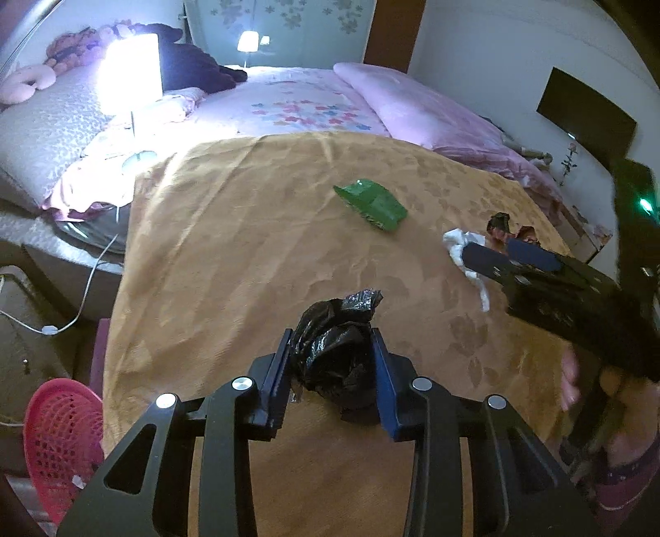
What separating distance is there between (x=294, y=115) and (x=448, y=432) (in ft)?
2.960

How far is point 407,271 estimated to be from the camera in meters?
0.190

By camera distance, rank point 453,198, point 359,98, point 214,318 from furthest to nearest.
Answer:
1. point 359,98
2. point 453,198
3. point 214,318

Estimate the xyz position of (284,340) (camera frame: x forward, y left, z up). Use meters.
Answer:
(0.104, 0.019, -0.027)

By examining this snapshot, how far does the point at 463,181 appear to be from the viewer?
0.316 meters

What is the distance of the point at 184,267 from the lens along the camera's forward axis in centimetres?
15.6

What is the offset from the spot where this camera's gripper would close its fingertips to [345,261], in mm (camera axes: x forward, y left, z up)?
(54, -12, 45)

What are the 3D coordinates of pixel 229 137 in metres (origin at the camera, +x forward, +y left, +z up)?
(0.581, 0.272, 0.373)

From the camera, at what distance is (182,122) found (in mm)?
647

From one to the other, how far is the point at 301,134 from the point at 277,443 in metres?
0.349

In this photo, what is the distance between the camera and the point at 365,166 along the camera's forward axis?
27.8cm

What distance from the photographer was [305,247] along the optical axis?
0.186 meters

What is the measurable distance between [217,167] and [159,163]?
102mm

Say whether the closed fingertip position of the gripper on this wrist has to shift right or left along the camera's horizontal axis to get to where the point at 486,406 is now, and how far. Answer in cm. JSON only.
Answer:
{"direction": "right", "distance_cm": 4.9}

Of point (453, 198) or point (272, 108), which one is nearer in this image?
point (453, 198)

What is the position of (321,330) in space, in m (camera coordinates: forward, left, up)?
(0.108, 0.003, -0.024)

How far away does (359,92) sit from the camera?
39.97 inches

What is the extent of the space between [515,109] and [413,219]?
8.637 ft

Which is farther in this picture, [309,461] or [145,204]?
[145,204]

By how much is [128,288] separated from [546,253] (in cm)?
33.0

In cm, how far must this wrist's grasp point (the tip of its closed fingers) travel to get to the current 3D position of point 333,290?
4.5

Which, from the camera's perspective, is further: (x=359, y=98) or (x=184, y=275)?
(x=359, y=98)

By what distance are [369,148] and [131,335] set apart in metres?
0.335

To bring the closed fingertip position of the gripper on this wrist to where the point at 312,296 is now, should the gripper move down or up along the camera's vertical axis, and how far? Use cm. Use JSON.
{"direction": "up", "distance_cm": 2.1}

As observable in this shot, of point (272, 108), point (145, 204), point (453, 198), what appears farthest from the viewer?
point (272, 108)

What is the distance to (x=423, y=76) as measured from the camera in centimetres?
271.9

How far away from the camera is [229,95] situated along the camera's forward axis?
2.867 ft
